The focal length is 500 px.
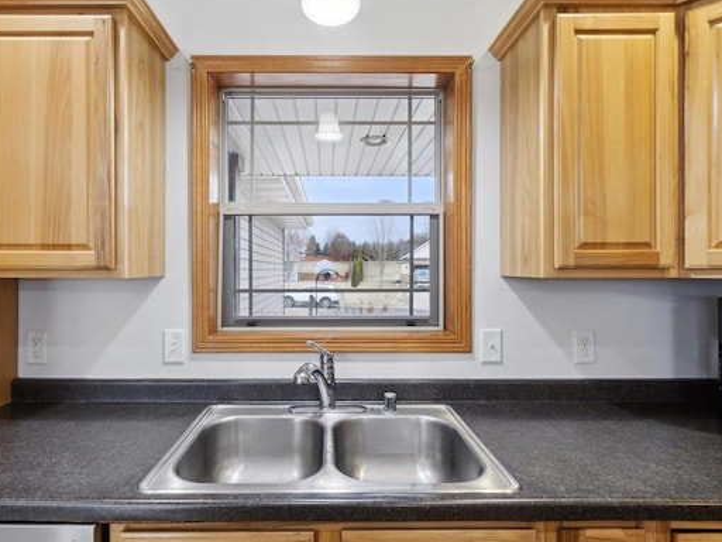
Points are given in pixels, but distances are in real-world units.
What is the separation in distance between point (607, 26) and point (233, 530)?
5.25 feet

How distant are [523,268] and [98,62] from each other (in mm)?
1385

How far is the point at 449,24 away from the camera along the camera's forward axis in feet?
5.87

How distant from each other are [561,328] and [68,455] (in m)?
1.59

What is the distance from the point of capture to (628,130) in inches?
56.8

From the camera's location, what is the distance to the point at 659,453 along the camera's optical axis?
132cm

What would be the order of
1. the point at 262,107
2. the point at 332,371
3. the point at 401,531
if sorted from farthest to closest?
the point at 262,107, the point at 332,371, the point at 401,531

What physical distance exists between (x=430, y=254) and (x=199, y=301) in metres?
0.89

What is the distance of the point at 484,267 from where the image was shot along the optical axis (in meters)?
1.80

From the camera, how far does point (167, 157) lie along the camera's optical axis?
1713mm

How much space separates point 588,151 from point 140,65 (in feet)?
4.38

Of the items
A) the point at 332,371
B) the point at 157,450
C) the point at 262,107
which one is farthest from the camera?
the point at 262,107

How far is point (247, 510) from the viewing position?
1003 mm

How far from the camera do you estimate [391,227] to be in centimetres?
196

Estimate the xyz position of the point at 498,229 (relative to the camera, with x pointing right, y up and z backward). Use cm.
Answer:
(48, 15, -180)

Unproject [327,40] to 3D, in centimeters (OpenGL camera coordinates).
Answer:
(-12, 82, -176)

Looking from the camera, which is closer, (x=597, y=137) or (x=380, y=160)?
(x=597, y=137)

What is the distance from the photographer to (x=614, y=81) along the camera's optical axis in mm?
1431

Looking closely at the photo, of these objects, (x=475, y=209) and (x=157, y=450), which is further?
(x=475, y=209)

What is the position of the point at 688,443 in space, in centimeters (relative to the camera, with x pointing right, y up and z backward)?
(88, -46, -140)

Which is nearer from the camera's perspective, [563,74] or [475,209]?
[563,74]

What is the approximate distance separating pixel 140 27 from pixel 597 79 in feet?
4.38

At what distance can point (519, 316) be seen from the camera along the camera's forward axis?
1.80 meters
